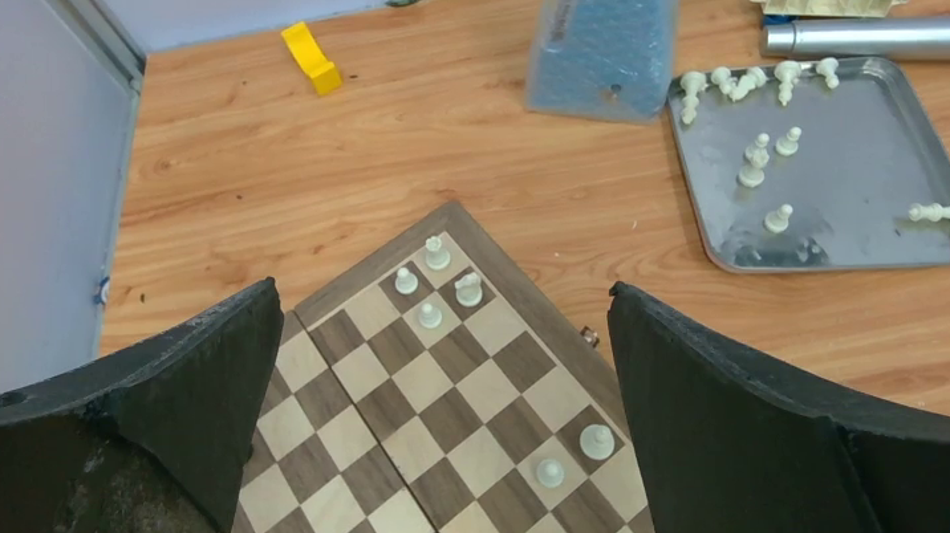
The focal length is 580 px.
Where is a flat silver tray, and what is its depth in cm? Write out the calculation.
Position in the image: (865, 178)
Edges: (685, 178), (948, 155)
Span in pixels = sqrt((948 - 685)^2 + (178 - 155)^2) = 264 px
True span ≈ 19.1 cm
Depth = focal length * true span / span in pixels = 580 * 19.1 / 264 = 42.0 cm
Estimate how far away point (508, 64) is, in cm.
52.9
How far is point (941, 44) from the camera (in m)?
0.449
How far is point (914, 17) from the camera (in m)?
0.459
